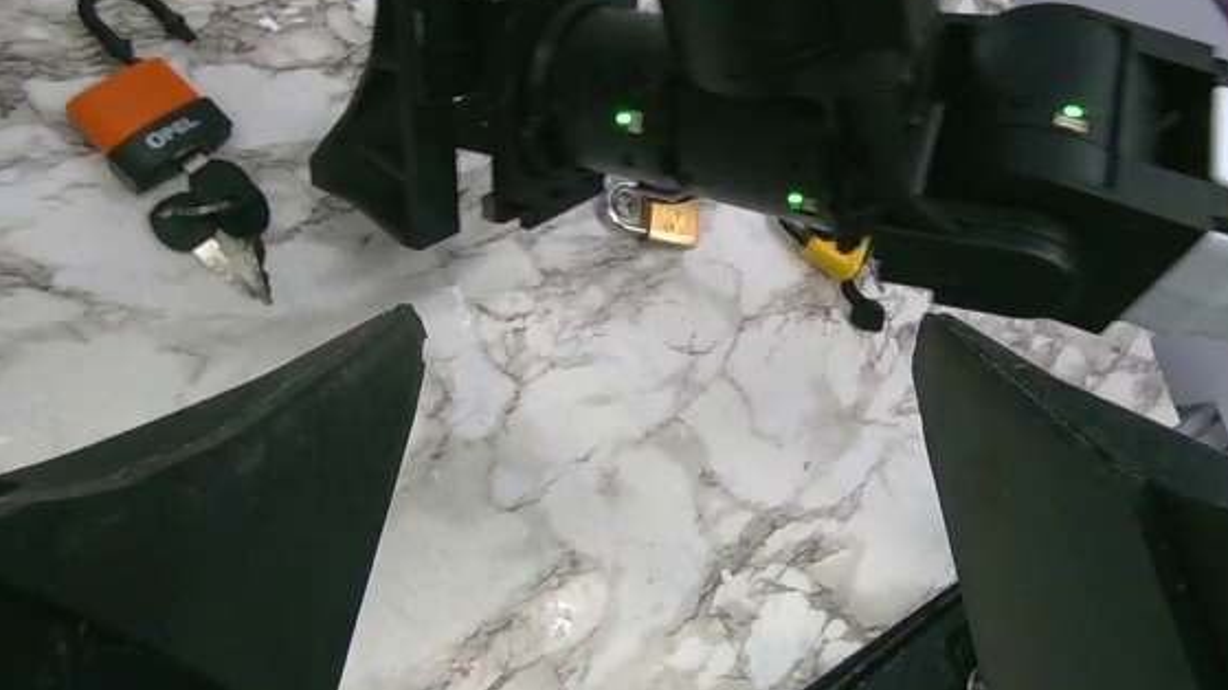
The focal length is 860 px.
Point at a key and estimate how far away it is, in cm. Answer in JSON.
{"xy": [183, 227], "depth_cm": 35.2}
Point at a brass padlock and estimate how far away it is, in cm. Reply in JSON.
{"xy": [657, 220], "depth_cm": 48.2}
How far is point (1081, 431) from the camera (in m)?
0.092
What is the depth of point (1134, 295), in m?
0.226
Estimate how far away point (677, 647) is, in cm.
43.0
